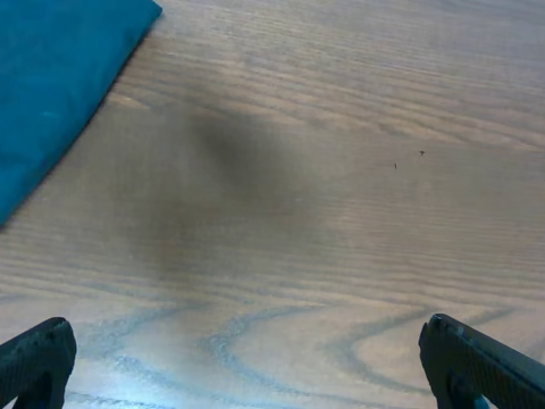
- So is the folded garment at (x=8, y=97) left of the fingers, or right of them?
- Left
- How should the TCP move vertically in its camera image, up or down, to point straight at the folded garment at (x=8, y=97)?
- Up
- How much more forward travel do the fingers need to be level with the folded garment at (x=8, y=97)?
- Approx. 23.7 centimeters
